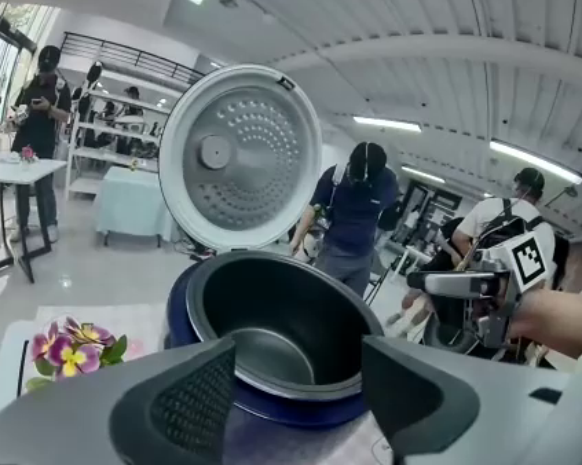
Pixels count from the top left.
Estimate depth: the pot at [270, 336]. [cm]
Close to 33.4 centimetres.
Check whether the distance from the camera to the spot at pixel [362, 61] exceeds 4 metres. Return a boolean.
False
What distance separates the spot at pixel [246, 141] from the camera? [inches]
The spot at pixel [246, 141] sits about 10.7 inches away.
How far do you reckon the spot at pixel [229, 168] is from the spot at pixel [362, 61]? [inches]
Approximately 118.7 inches.
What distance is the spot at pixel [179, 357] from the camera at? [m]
Around 0.062 metres.
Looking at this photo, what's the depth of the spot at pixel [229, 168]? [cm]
27.1 centimetres or so.
